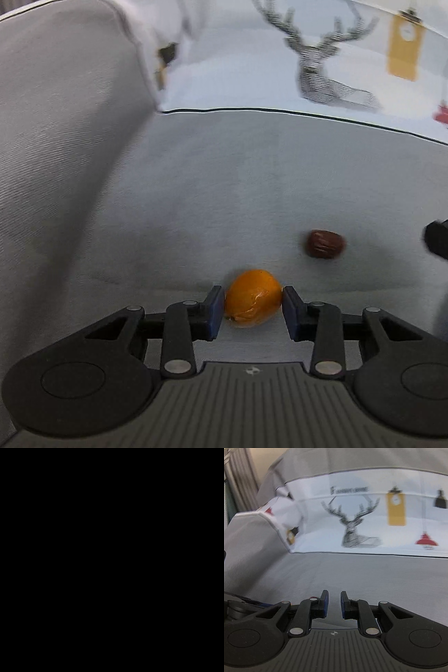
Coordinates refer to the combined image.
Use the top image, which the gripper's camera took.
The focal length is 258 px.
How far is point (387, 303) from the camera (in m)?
0.197
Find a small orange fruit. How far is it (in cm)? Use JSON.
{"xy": [253, 298], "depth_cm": 14.4}
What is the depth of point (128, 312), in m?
0.088
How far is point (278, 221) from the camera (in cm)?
22.1
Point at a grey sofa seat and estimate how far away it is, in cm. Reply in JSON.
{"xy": [201, 207], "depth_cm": 22.1}
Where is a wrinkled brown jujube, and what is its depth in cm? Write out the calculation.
Location: (325, 244)
Edges: (323, 258), (327, 230)
Span in the image = √((327 - 323)² + (258 - 230)²) = 28 px
True span ≈ 2.3 cm
Depth = focal length × true span / span in the image = 258 × 2.3 / 28 = 21.2 cm
